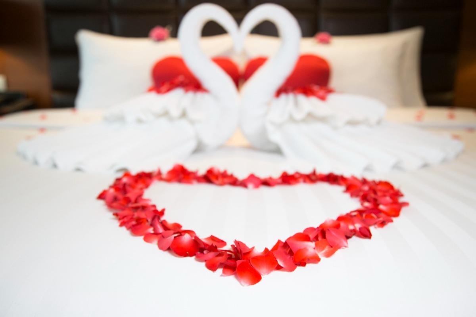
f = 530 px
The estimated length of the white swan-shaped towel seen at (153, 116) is 65 cm.
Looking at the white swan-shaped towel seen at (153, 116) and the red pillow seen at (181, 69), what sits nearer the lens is the white swan-shaped towel.
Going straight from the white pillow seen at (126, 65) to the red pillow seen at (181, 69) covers 34 cm.
